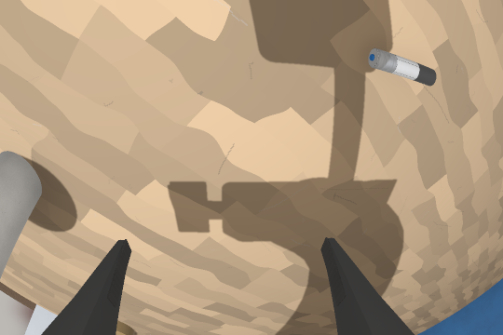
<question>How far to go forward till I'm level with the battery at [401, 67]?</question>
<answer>4.0 cm</answer>
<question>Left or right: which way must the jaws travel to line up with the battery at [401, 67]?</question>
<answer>Right</answer>
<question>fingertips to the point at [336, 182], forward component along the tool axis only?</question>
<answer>5.1 cm</answer>
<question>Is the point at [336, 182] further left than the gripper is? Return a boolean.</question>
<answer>False</answer>
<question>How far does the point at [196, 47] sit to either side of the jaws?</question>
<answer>1.5 cm left</answer>
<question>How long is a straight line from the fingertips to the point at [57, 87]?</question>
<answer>12.9 cm</answer>
